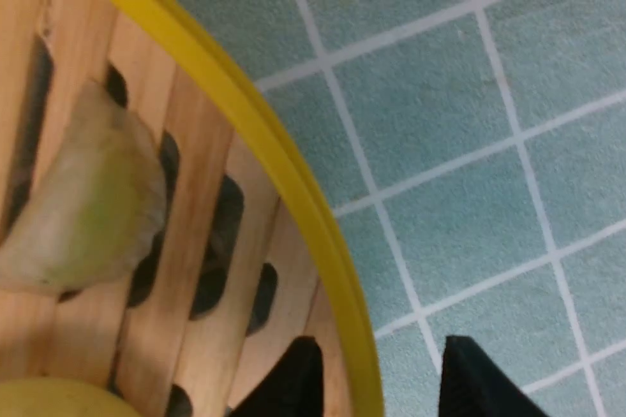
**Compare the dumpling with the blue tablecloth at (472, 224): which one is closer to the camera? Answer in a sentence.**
The dumpling is the nearer one.

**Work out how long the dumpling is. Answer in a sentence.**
My estimate is 0.041 meters.

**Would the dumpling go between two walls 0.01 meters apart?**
no

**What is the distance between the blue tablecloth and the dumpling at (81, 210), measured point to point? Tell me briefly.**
About 0.107 meters.

